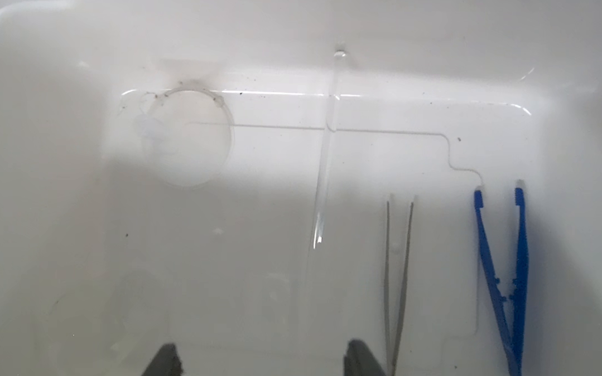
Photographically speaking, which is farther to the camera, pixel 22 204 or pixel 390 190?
pixel 390 190

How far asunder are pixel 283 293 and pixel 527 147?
0.172 meters

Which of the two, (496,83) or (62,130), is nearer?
(62,130)

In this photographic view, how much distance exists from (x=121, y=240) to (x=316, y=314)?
0.137m

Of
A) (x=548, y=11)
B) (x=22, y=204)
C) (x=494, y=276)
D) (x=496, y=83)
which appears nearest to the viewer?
(x=548, y=11)

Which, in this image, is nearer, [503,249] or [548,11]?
[548,11]

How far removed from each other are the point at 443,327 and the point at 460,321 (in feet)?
0.035

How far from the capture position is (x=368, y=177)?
24.4 cm

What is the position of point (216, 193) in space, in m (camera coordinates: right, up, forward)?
(-0.058, -0.003, 0.244)

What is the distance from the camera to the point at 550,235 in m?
0.236

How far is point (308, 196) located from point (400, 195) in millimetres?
57

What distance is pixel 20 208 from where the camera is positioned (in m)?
0.168

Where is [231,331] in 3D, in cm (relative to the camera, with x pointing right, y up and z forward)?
(-4.7, -8.7, 24.9)

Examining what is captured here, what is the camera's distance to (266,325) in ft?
0.817

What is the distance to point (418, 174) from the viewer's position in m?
0.244

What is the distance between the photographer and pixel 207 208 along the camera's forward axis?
0.802ft

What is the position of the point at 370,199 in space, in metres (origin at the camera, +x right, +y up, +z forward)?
(0.042, -0.005, 0.245)

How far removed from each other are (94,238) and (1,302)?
0.084 meters

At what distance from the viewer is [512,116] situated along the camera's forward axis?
243 mm

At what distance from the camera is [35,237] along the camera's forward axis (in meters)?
0.180

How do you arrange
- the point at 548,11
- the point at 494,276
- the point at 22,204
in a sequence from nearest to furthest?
the point at 548,11 < the point at 22,204 < the point at 494,276

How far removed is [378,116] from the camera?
0.242 meters

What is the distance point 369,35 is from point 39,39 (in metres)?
0.148
